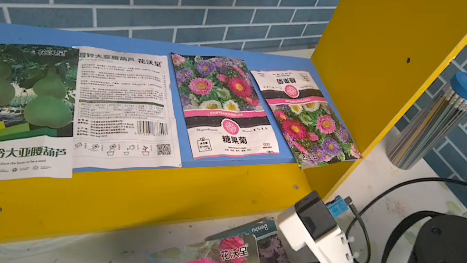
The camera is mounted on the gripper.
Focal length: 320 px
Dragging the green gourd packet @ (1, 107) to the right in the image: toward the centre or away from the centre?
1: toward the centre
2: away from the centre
1

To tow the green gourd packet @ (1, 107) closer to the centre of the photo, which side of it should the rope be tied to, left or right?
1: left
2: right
2

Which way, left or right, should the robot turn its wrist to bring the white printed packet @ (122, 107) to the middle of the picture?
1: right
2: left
2

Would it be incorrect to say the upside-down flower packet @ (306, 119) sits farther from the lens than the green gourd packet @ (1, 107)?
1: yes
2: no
2

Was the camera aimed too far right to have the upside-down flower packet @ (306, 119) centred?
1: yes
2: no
2

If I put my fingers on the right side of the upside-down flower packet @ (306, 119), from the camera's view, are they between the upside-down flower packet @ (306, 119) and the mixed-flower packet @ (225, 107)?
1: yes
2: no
2

